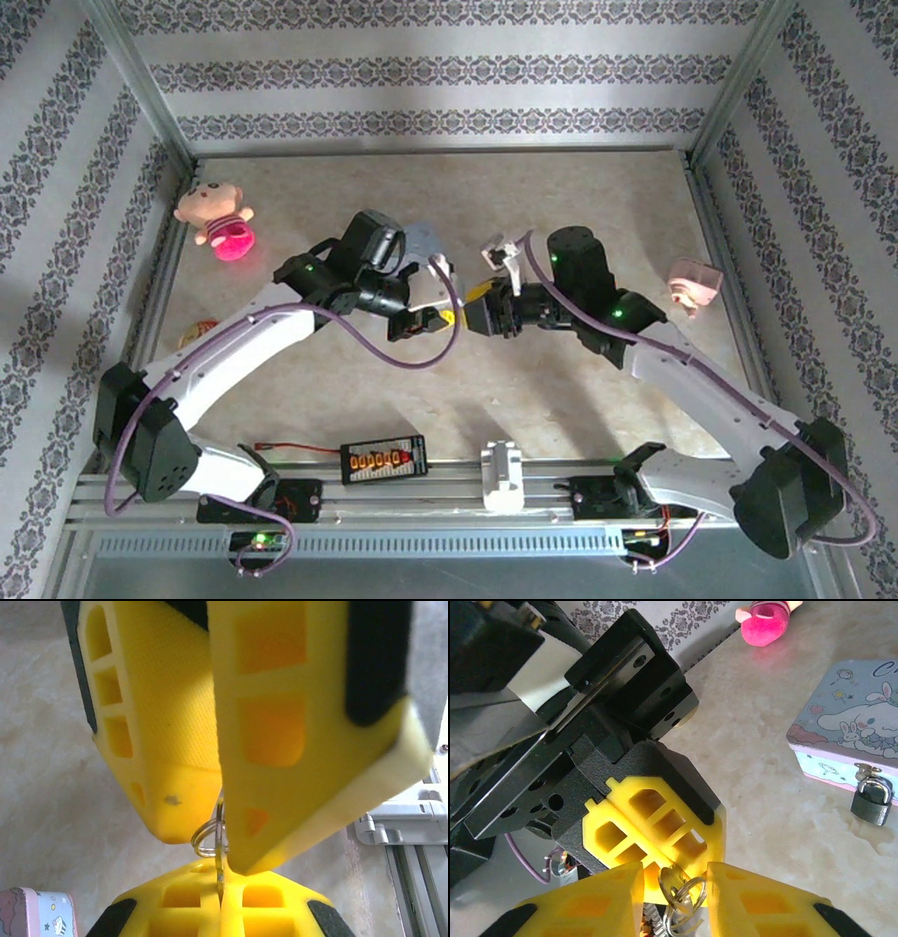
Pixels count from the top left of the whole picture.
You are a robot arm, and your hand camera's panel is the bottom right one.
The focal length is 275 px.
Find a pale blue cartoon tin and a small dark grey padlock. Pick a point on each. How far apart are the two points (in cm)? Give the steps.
Pale blue cartoon tin: pixel (842, 717), depth ~ 28.4 cm
Small dark grey padlock: pixel (872, 800), depth ~ 27.0 cm
Difference in the image plane ~ 8.8 cm
Depth difference = 28.4 - 27.0 = 1.4 cm
Distance = sqrt(difference in the image plane**2 + depth difference**2) = sqrt(8.8**2 + 1.4**2) = 8.9 cm
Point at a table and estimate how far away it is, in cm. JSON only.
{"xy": [778, 797], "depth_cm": 35.6}
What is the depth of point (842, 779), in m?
0.301
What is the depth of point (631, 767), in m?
0.095
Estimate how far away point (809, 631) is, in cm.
50.0
